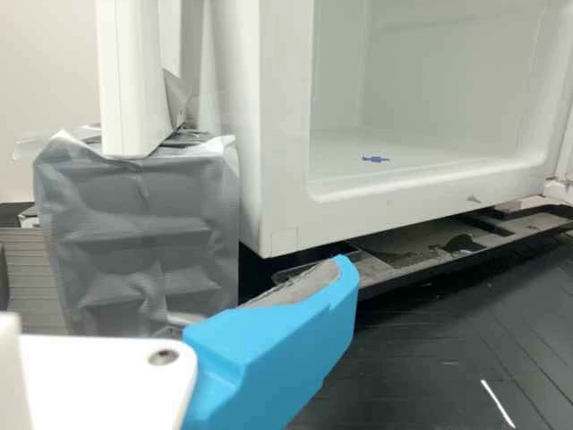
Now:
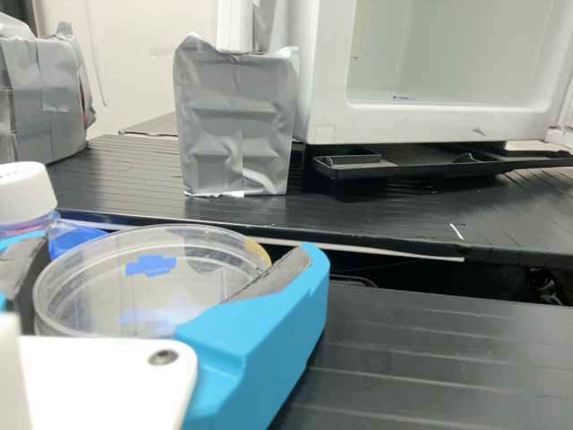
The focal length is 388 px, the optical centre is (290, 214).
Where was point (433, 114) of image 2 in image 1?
[421, 189]
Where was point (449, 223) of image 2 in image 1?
[480, 379]
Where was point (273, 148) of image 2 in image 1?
[212, 277]
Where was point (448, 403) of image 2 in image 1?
out of view
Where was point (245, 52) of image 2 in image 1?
[151, 152]
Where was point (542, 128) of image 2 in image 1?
[540, 182]
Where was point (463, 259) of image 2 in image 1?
out of view
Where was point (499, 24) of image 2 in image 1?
[472, 59]
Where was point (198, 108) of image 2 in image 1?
[84, 241]
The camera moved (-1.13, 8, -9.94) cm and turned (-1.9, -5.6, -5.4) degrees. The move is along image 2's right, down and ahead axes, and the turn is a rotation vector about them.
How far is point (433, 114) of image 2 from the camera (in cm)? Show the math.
In image 1: (421, 189)
Lens distortion: small
Corrected for the turn = (421, 189) rotated by (1.9, 5.6, 5.4) degrees = (468, 190)
Parallax in y = 190 - 114 = 76 px
Pixels from centre = 190 - 214 = -24 px
Depth = (focal length * move down - pixels from centre * move ahead) / parallax = (388 * 8 - (-24) * (-9.94)) / 76 = (3104 - 238.56) / 76 = 2865.44 / 76 = 37.7 cm
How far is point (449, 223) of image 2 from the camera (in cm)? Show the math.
In image 1: (480, 379)
Lens distortion: small
Corrected for the turn = (480, 379) rotated by (1.9, 5.6, 5.4) degrees = (509, 392)
Parallax in y = 392 - 223 = 169 px
Pixels from centre = 392 - 214 = 178 px
Depth = (focal length * move down - pixels from centre * move ahead) / parallax = (388 * 8 - 178 * (-9.94)) / 169 = (3104 - (-1769.32)) / 169 = 4873.32 / 169 = 28.8 cm
